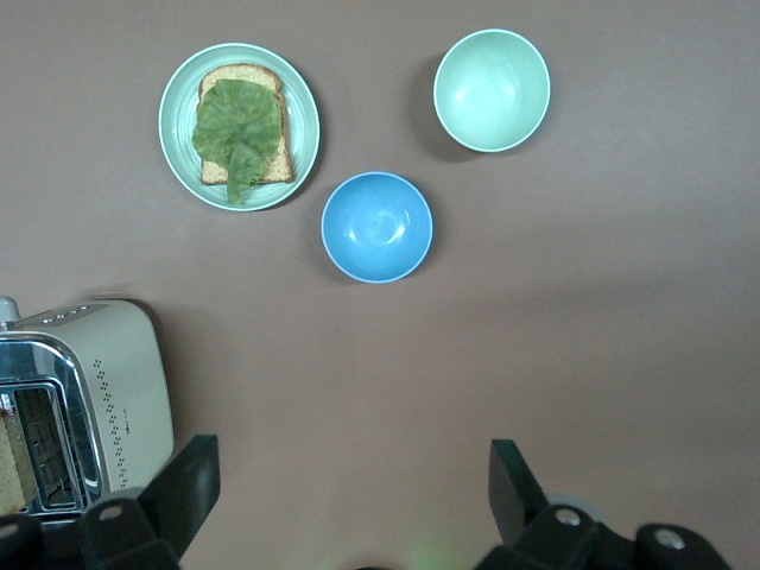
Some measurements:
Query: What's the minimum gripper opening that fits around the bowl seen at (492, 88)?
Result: Probably around 13.3 cm.
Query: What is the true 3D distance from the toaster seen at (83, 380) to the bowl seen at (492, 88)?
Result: That's roughly 57.2 cm.
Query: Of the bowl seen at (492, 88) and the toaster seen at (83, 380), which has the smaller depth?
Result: the toaster
